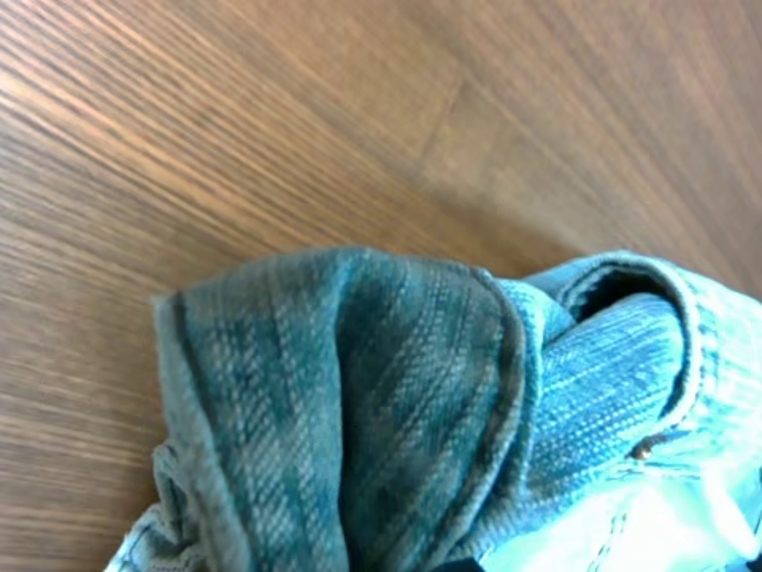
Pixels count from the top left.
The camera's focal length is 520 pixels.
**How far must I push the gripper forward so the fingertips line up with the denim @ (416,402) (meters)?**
0.012 meters

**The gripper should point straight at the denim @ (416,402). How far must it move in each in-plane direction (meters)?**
0.015 meters to the right, 0.006 meters up

